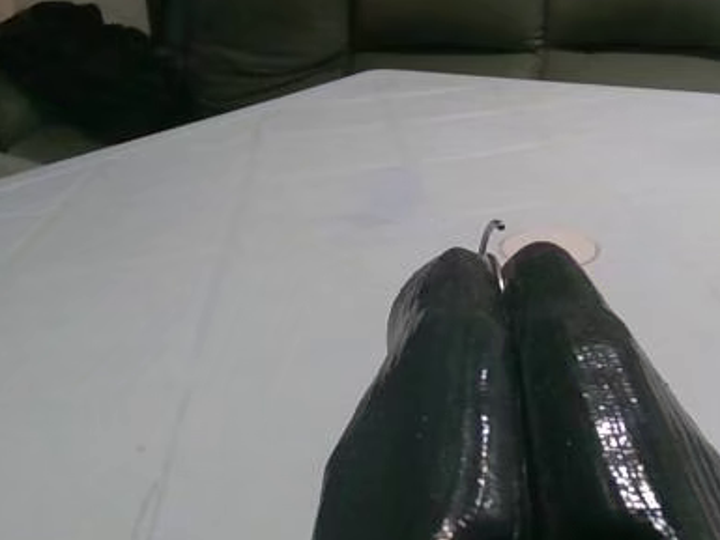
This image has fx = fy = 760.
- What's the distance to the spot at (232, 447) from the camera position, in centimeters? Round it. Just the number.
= 25
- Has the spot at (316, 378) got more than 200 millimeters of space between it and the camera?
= yes
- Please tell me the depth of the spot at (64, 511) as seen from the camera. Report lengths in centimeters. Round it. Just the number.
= 23
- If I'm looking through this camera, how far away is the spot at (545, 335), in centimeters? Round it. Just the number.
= 7
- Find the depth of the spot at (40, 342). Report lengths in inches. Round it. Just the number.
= 13
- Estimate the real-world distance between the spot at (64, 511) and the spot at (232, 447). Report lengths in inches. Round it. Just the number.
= 2
